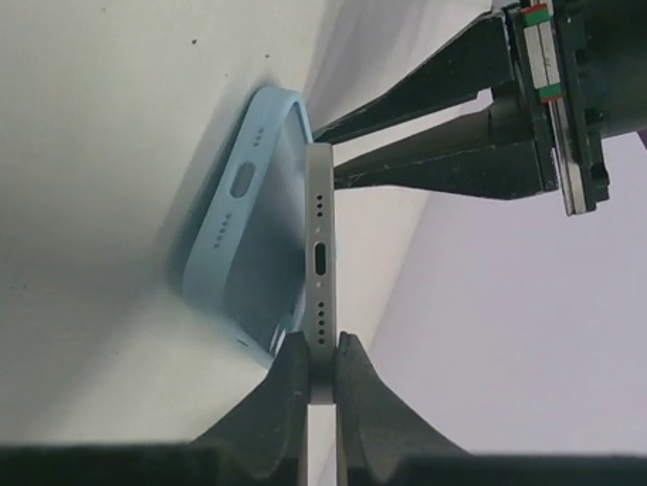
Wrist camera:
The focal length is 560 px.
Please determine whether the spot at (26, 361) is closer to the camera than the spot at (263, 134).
yes
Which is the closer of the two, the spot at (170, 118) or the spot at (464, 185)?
the spot at (170, 118)
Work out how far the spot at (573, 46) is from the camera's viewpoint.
approximately 7.2 in
